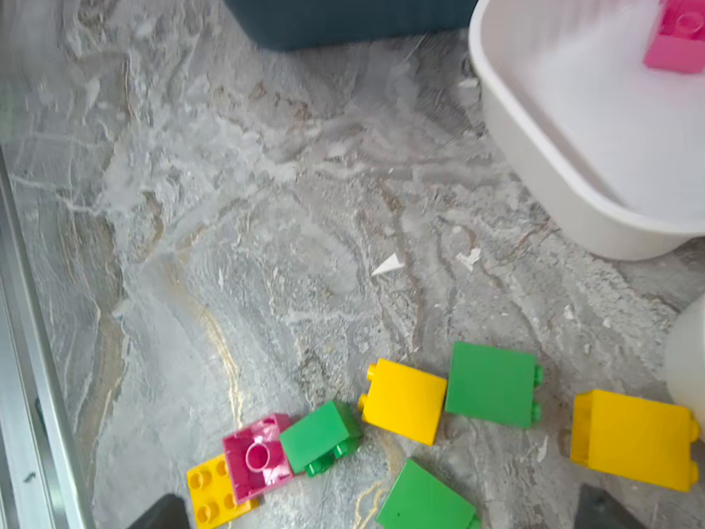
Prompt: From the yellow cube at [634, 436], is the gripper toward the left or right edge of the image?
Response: left

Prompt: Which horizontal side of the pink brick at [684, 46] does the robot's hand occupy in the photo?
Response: left

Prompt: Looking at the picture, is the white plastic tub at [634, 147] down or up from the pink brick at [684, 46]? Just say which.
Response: down

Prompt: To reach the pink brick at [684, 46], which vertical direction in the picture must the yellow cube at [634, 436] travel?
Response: up

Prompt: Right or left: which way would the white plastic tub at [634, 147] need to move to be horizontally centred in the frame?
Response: left

